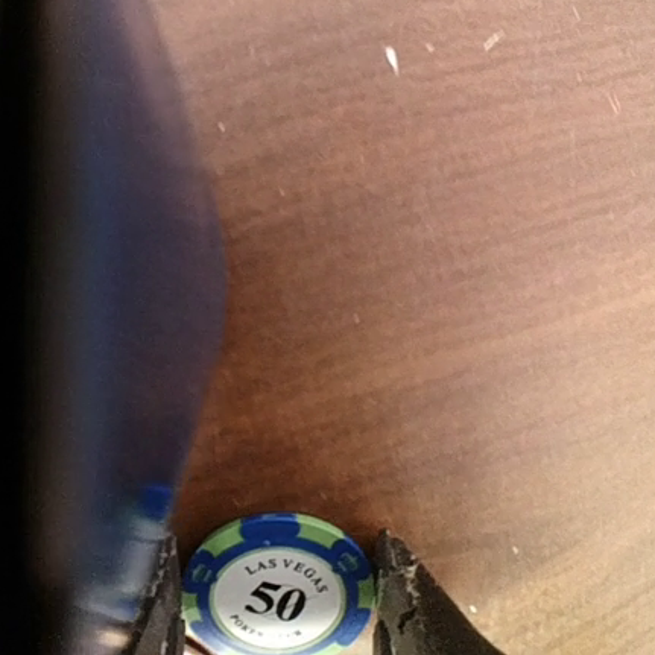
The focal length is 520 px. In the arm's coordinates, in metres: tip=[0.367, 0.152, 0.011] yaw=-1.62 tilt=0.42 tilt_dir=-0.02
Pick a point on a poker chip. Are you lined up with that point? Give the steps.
Poker chip: pixel (277, 584)
Going straight down, the gripper lands at: (277, 564)
Gap right in the image ≈ 0.000 m
Gap up in the image ≈ -0.001 m
Image right, in the arm's axes = (cos(yaw), sin(yaw)) = (cos(-1.62), sin(-1.62)) = (-0.049, -0.999)
Image up, in the arm's axes = (-sin(yaw), cos(yaw)) = (0.999, -0.049)
Move = gap right × image right + gap up × image up = 0.000 × (-0.049, -0.999) + (-0.001) × (0.999, -0.049) = (-0.001, 0.000) m
New position = tip + move = (0.367, 0.152) + (-0.001, 0.000) = (0.366, 0.152) m
Distance to move = √((-0.001)² + 0.000²) = 0.001 m
Lined up (within 0.02 m)? 0.001 < 0.02, so yes
